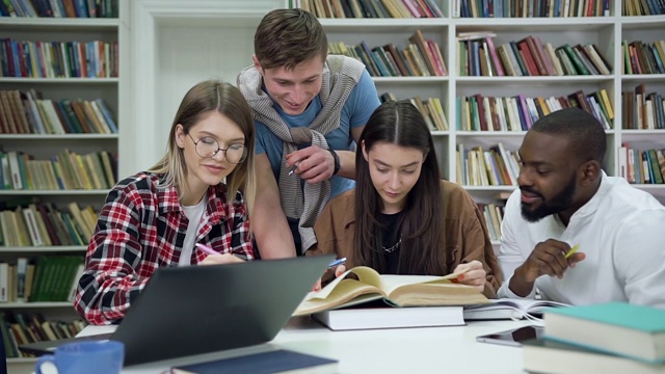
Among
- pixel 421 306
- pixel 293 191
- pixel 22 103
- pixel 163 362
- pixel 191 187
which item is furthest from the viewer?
pixel 22 103

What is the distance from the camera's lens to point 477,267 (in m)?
1.60

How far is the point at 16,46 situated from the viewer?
4.45 metres

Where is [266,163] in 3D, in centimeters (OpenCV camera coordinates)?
(-19, -7, 214)

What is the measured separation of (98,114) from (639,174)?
133 inches

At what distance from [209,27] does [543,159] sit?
3.47 meters

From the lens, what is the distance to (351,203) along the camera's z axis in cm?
208

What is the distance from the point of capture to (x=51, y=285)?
4.46 m

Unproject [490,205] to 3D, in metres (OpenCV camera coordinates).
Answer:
(1.00, 0.11, 4.61)

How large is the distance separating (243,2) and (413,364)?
3.83 metres

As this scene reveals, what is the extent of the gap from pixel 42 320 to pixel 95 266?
3266 millimetres

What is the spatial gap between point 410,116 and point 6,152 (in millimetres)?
3390

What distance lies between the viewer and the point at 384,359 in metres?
1.15

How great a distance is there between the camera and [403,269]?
6.46 feet

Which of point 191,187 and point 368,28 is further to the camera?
point 368,28

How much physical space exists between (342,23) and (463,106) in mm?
914

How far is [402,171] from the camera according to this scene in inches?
77.4

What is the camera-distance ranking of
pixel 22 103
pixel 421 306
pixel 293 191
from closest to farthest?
1. pixel 421 306
2. pixel 293 191
3. pixel 22 103

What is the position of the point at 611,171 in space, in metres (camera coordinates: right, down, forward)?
(1.73, -0.09, 4.54)

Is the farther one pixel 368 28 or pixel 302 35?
pixel 368 28

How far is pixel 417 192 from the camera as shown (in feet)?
6.66

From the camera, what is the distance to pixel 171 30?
16.0ft

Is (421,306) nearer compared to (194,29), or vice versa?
(421,306)
